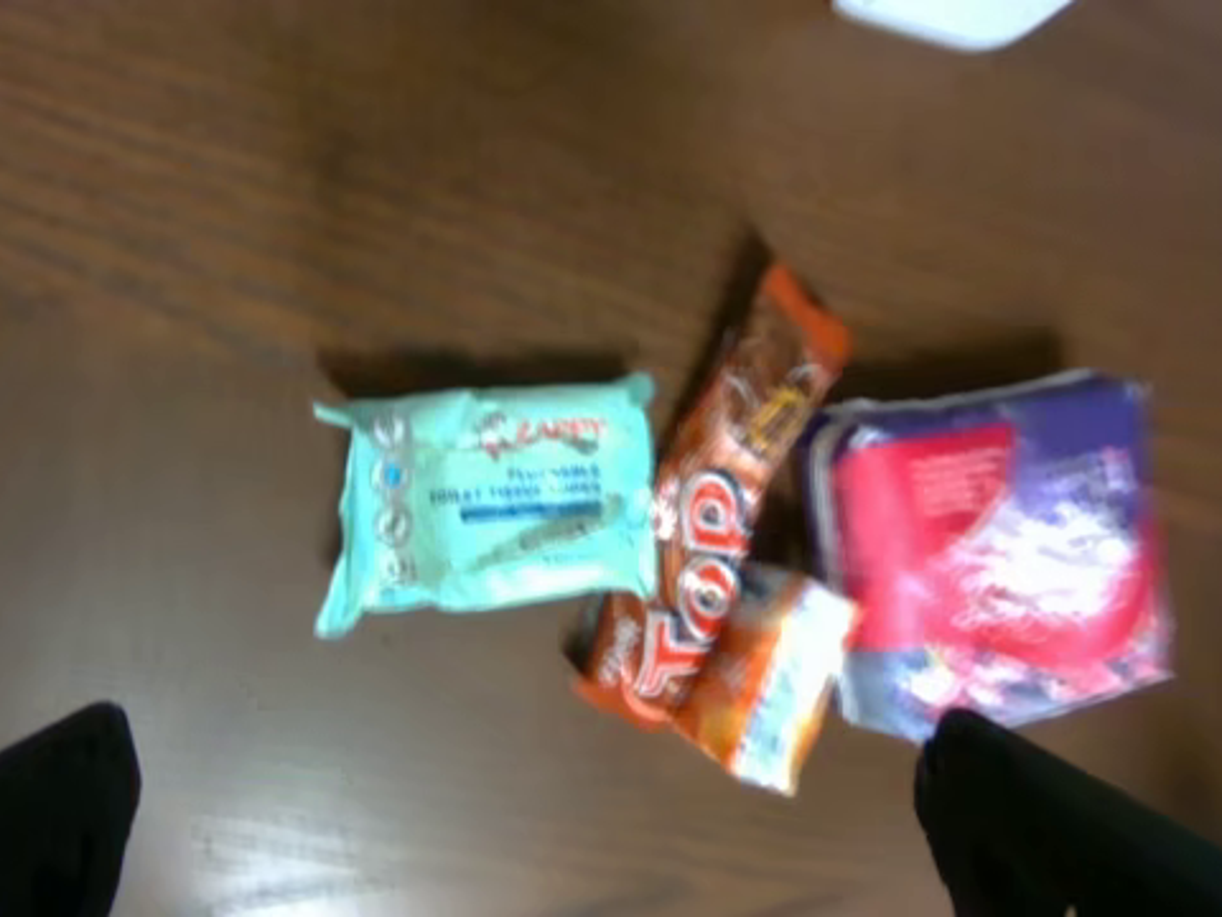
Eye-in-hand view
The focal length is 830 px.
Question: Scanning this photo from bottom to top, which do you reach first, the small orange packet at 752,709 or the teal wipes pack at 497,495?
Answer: the small orange packet

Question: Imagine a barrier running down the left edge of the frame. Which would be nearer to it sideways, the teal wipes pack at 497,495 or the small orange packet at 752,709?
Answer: the teal wipes pack

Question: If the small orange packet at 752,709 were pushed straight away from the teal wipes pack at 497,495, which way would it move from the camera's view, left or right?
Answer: right

